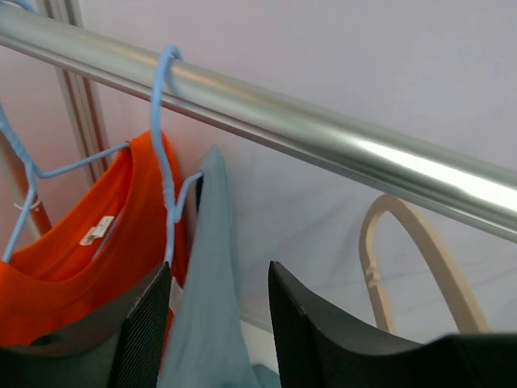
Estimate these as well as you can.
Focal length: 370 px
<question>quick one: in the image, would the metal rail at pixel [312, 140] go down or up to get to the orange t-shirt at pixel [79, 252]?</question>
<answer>Down</answer>
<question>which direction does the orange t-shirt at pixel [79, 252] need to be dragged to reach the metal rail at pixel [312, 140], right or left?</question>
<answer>Right</answer>
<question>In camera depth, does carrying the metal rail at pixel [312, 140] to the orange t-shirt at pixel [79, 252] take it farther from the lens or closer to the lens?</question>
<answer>Farther</answer>
